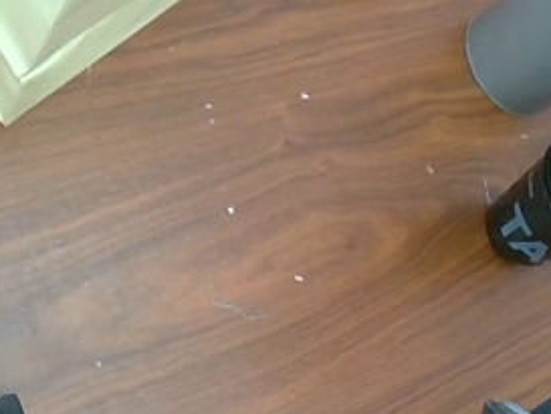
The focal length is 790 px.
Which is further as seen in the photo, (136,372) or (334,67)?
(334,67)

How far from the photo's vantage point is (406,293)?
57.6 cm

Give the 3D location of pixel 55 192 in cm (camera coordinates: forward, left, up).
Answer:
(46.4, 12.8, 0.8)

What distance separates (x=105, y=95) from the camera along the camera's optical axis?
502 millimetres

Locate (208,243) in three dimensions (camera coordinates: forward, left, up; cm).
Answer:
(50.4, 4.2, -2.4)

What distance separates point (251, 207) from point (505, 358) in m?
0.241

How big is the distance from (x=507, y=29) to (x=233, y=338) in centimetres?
36.2

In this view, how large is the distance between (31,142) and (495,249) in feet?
1.220

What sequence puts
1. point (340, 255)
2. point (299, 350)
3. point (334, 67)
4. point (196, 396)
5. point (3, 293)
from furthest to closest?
point (334, 67) → point (340, 255) → point (299, 350) → point (196, 396) → point (3, 293)

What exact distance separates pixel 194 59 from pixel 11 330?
0.738 ft

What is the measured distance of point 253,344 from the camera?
1.627 ft

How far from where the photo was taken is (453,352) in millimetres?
580

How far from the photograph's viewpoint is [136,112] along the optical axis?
20.06 inches

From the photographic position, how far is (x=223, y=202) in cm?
52.0

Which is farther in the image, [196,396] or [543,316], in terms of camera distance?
[543,316]

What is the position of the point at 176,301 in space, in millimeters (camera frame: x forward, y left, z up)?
(479, 60, -58)

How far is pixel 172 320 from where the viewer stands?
47.4 centimetres

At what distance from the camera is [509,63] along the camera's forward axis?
66.9 cm

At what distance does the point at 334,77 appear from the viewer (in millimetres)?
608

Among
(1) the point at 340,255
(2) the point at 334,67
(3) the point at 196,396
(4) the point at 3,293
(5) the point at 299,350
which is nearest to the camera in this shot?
(4) the point at 3,293

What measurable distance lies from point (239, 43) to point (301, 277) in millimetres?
173

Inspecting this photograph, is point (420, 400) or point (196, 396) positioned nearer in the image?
point (196, 396)

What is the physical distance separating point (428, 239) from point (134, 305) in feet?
0.813
